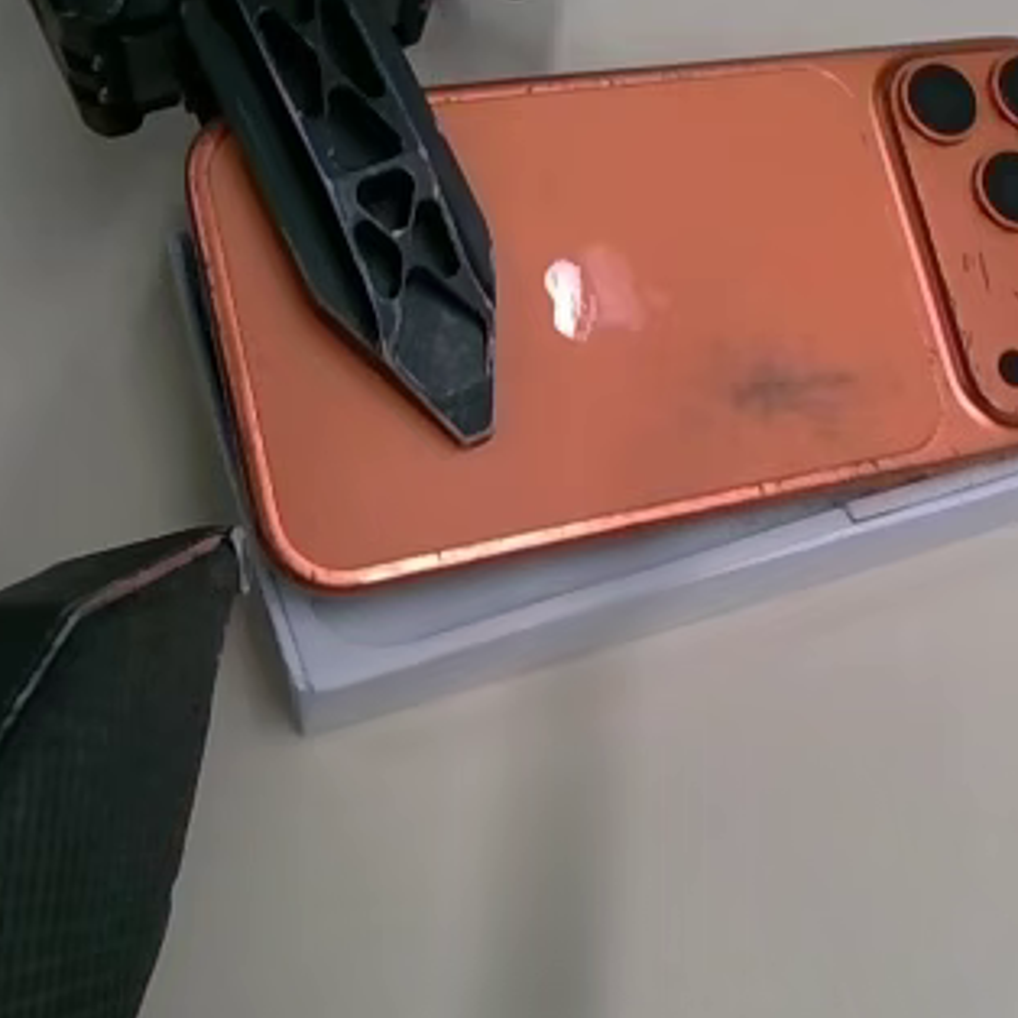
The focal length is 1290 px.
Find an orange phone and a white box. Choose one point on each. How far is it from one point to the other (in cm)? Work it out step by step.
Orange phone: at (808, 273), depth ~ 23.2 cm
White box: at (384, 650), depth ~ 20.9 cm
Gap in the image plane ~ 9.7 cm
Depth gap = 23.2 - 20.9 = 2.3 cm
Straight-line distance = sqrt(gap in the image plane**2 + depth gap**2) = sqrt(9.7**2 + 2.3**2) = 10.0 cm
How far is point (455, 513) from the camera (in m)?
0.200
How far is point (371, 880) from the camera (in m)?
0.205
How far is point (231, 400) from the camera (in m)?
0.195
